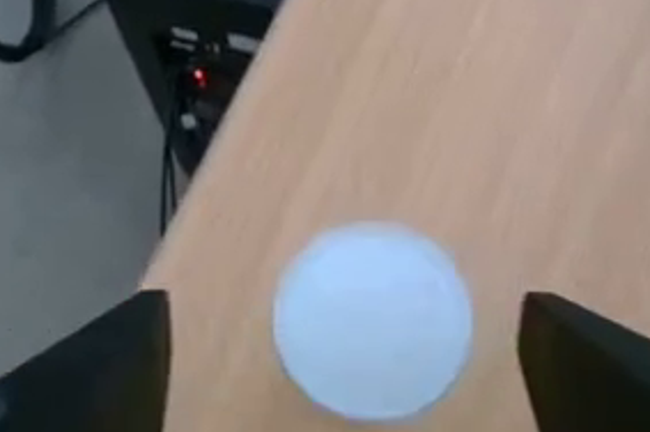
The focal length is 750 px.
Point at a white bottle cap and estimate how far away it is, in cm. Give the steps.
Pixel: (373, 320)
Endpoints: (274, 322), (471, 322)
Size in the image = 471 − 274 = 197 px
Physical size ≈ 2.5 cm
Depth = focal length × physical size ÷ size in the image = 750 × 2.5 ÷ 197 = 9.5 cm
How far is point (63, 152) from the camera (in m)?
1.201
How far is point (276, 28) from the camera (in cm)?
17.5
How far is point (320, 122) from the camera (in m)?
0.165
